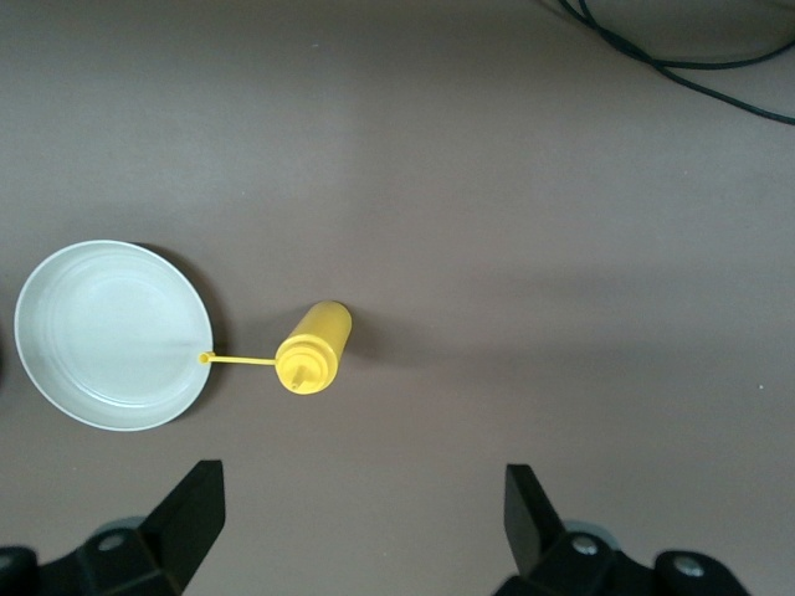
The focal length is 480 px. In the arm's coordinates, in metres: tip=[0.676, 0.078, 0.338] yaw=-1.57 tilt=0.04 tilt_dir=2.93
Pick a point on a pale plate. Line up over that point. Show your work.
Pale plate: pixel (111, 334)
Where the gripper would land: (389, 308)
Gap right in the picture ≈ -0.292 m
Gap up in the picture ≈ -0.025 m
Picture right, in the arm's axes = (cos(yaw), sin(yaw)) = (cos(-1.57), sin(-1.57)) = (0.001, -1.000)
Picture up, in the arm's axes = (-sin(yaw), cos(yaw)) = (1.000, 0.001)
Move = gap right * picture right + gap up * picture up = -0.292 * (0.001, -1.000) + (-0.025) * (1.000, 0.001) = (-0.025, 0.292) m
New position = tip + move = (0.676, 0.078) + (-0.025, 0.292) = (0.651, 0.370) m
Length of the move = sqrt((-0.025)^2 + 0.292^2) = 0.293 m
Lined up already (within 0.02 m)? 0.293 >= 0.02, so no
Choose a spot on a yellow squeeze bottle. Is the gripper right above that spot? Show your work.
Yellow squeeze bottle: pixel (313, 348)
Where the gripper would land: (389, 308)
Gap right in the picture ≈ -0.054 m
Gap up in the picture ≈ -0.006 m
Picture right, in the arm's axes = (cos(yaw), sin(yaw)) = (cos(-1.57), sin(-1.57)) = (0.001, -1.000)
Picture up, in the arm's axes = (-sin(yaw), cos(yaw)) = (1.000, 0.001)
Move = gap right * picture right + gap up * picture up = -0.054 * (0.001, -1.000) + (-0.006) * (1.000, 0.001) = (-0.006, 0.054) m
New position = tip + move = (0.676, 0.078) + (-0.006, 0.054) = (0.670, 0.132) m
Length of the move = sqrt((-0.006)^2 + 0.054^2) = 0.054 m
Lined up (within 0.02 m)? 0.054 >= 0.02, so no
